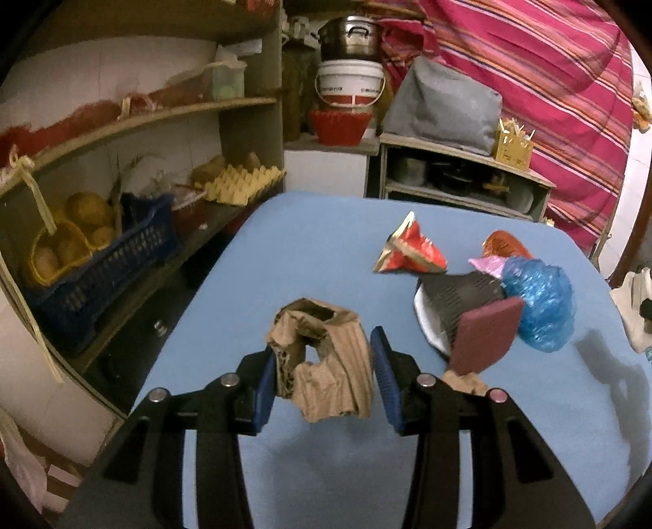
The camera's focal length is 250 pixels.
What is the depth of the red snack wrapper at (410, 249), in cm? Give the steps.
True span: about 7.1 cm
Edges: (410, 271), (411, 210)
Apparent span = sqrt((411 - 410)^2 + (271 - 210)^2) = 61 px
Depth = focal length * true span / apparent span = 250 * 7.1 / 61 = 29.1 cm
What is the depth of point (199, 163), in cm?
74.8
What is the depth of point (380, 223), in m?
0.39
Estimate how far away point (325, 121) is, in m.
0.77
